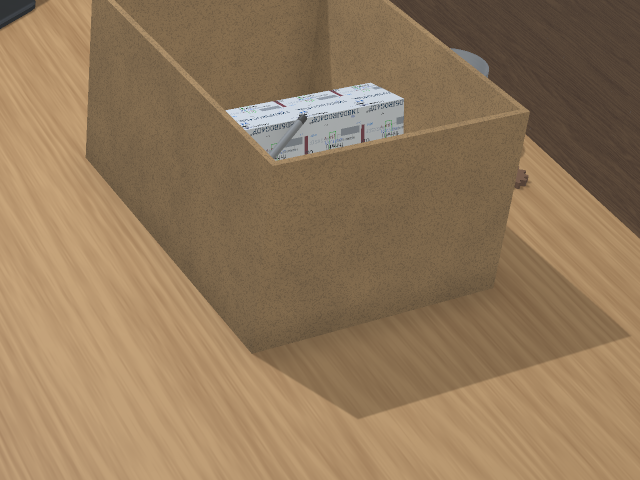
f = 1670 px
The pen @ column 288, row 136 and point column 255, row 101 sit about 0.33 meters from each other.
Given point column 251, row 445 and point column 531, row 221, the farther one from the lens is point column 531, row 221.
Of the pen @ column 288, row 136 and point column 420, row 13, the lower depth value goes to the pen @ column 288, row 136.
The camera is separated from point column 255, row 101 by 2.02 meters.
